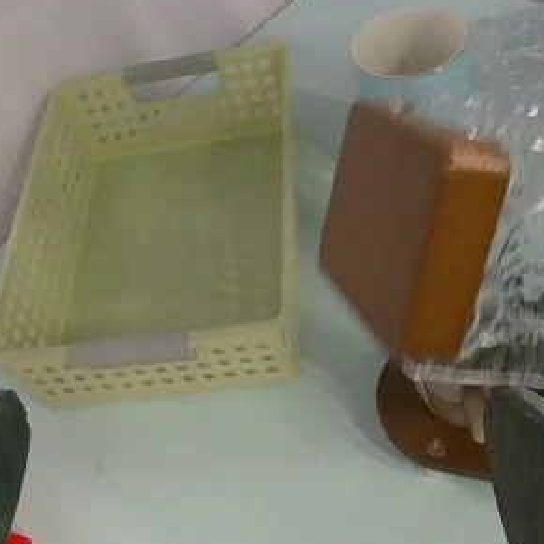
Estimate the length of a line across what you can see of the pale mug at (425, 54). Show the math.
Real size: about 7.8 cm
Endpoints: (356, 67), (466, 47)
Size in pixels = sqrt((466 - 356)^2 + (67 - 47)^2) = 112 px
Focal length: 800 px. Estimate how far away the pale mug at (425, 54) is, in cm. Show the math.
Depth = focal length * real size / size in pixels = 800 * 7.8 / 112 = 55.7 cm
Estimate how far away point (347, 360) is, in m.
0.557
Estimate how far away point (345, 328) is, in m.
0.574
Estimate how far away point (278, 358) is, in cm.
52.7
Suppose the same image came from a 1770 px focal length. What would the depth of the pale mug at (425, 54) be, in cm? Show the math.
Depth = focal length * real size / size in pixels = 1770 * 7.8 / 112 = 123.3 cm
